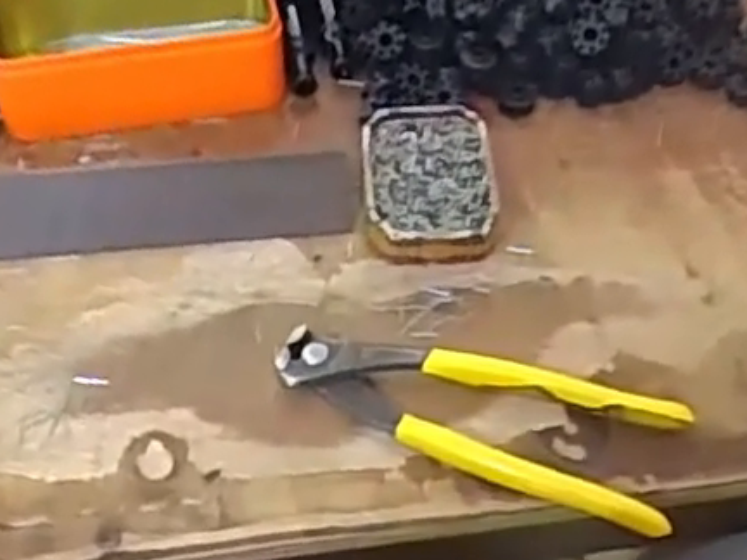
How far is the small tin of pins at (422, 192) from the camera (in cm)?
50.5
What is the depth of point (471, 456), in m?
0.425
